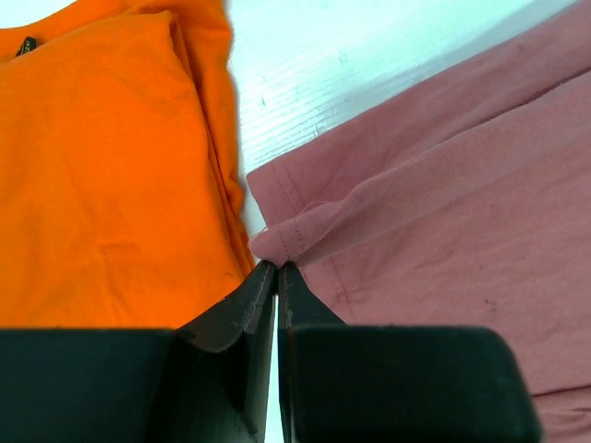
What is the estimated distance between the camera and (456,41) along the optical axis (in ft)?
0.620

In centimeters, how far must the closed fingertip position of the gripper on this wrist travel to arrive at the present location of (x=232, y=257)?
7.1

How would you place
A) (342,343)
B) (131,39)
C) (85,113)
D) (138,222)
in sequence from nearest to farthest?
1. (342,343)
2. (131,39)
3. (85,113)
4. (138,222)

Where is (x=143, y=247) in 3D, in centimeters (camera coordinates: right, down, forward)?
(-9.6, 1.3, 23.2)

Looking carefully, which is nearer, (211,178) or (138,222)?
(211,178)

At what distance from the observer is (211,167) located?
0.203 meters

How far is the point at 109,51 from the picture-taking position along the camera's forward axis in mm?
182

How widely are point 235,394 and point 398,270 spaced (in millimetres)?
170

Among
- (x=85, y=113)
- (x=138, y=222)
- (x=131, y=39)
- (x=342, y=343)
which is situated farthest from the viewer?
(x=138, y=222)

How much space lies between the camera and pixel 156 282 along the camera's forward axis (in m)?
0.232

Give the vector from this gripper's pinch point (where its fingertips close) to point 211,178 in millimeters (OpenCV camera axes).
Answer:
(-39, -44, 51)

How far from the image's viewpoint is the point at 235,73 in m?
0.209

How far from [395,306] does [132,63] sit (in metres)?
0.199

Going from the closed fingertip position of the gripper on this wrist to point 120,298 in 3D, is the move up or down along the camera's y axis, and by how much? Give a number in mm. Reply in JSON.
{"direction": "down", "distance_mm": 31}

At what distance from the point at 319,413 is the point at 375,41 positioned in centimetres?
20.6

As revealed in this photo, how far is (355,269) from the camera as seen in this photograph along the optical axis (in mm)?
210

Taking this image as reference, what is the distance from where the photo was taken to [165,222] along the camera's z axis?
217 millimetres

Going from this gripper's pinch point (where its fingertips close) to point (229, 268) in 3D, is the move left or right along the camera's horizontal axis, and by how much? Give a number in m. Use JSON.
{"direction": "left", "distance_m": 0.032}

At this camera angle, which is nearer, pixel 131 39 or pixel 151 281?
pixel 131 39

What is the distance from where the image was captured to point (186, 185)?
0.202m

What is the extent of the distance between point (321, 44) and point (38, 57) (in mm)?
154

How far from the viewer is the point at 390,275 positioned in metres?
0.212

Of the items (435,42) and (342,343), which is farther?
(435,42)

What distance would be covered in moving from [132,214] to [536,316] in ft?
0.841

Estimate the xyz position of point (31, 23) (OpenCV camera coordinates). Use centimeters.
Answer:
(-15.6, -12.3, 21.4)

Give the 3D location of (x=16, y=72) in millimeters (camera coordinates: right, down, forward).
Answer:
(-153, -86, 198)

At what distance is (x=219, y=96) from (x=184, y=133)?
0.028 m
